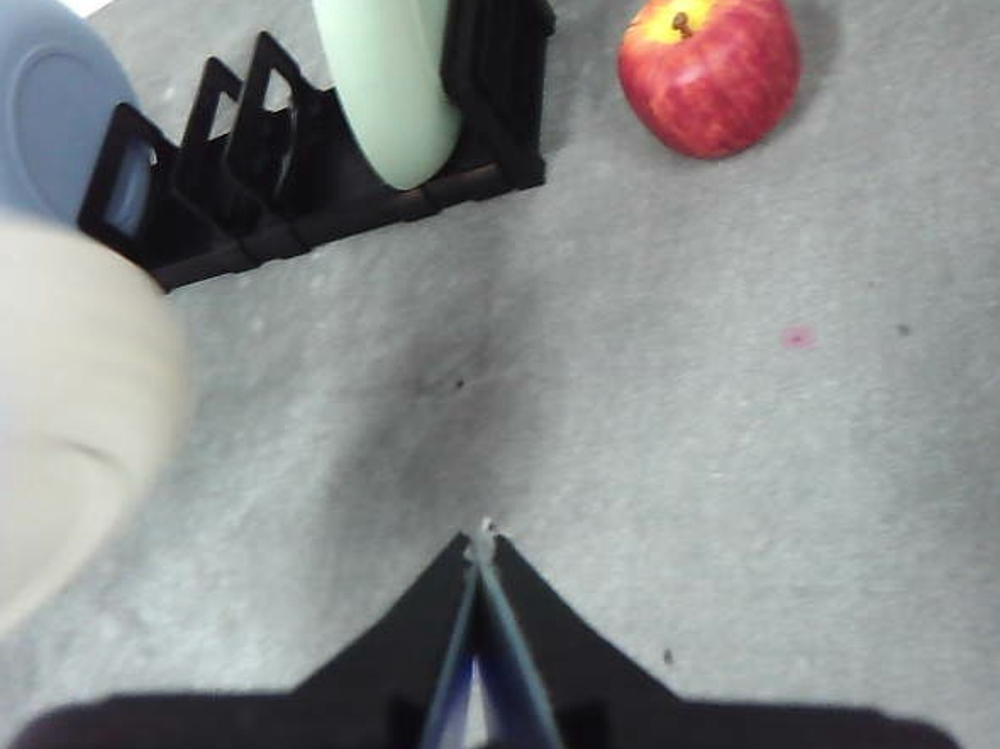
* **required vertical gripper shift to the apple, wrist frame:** Up: 85 mm
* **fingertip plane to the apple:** 217 mm
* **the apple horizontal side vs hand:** Right
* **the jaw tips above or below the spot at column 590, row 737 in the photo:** Above
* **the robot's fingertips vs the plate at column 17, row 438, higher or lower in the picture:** Lower
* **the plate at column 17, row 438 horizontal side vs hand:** Left
